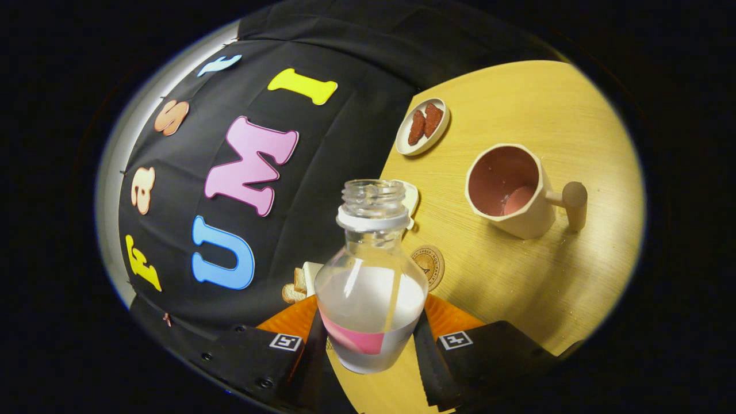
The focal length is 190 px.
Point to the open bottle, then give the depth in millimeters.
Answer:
(371, 287), 78 millimeters

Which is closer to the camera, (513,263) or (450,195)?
(513,263)

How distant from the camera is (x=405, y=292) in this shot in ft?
0.26

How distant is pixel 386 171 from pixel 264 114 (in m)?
0.55

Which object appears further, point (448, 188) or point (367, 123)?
point (367, 123)

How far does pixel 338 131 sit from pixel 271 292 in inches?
30.05

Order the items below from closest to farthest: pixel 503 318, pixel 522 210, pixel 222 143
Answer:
pixel 522 210 → pixel 503 318 → pixel 222 143

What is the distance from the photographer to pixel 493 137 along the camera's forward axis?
0.28 metres

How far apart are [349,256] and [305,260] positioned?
637mm

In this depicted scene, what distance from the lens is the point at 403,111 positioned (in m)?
0.74

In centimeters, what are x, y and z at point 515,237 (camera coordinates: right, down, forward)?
(19.5, 3.7, 20.4)

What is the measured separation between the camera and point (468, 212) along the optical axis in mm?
298

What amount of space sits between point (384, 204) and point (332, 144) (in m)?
0.66

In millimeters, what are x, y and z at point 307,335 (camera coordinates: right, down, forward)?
(-33, 69, 71)

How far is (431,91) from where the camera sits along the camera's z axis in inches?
21.91

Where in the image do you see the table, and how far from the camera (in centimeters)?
(518, 276), 17.7 centimeters

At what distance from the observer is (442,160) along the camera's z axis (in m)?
0.40

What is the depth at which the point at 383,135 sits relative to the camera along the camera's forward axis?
71.4 centimetres

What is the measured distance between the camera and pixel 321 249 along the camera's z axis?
0.67 m
